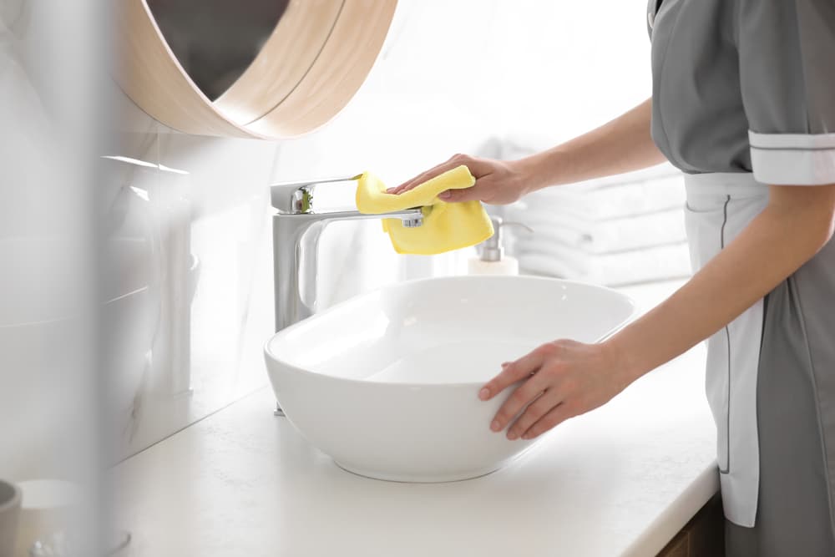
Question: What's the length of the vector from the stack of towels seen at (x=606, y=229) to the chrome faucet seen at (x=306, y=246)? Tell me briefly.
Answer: 73 centimetres or so.

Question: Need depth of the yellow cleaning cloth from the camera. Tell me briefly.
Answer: Around 143 centimetres.

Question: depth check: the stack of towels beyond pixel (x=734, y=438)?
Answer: Yes.

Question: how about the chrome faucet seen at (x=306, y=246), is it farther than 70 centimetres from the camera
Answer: Yes.

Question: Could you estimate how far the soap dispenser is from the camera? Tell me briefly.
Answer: Somewhere near 182 centimetres.

